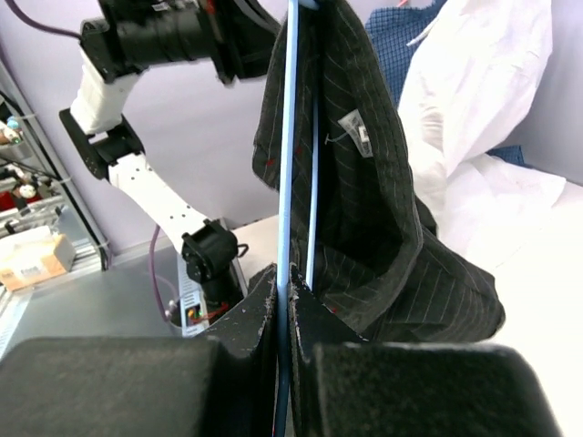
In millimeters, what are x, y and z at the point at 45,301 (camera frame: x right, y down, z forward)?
(-545, 177, 781)

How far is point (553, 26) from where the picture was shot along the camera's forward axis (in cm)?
69.4

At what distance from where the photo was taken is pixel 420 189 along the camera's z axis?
526 mm

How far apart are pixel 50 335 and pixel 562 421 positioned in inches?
32.15

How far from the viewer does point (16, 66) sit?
25.76 inches

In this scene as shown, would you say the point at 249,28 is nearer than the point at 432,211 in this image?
Yes

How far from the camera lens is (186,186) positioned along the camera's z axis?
0.86m

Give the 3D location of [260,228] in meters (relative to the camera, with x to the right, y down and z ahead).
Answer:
(-0.075, 0.018, 0.860)

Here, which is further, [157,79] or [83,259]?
[83,259]

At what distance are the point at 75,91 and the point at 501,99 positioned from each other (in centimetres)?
79.9

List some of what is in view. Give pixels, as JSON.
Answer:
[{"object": "hanger", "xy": [291, 136]}]

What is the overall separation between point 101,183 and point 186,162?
192 millimetres

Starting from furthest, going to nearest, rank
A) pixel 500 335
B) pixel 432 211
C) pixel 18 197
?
pixel 18 197
pixel 432 211
pixel 500 335

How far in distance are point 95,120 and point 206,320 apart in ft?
1.23

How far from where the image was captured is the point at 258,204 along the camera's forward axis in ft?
3.11

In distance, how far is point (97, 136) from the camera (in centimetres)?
60.2

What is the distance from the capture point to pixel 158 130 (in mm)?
785

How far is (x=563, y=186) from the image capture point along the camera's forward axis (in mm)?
699
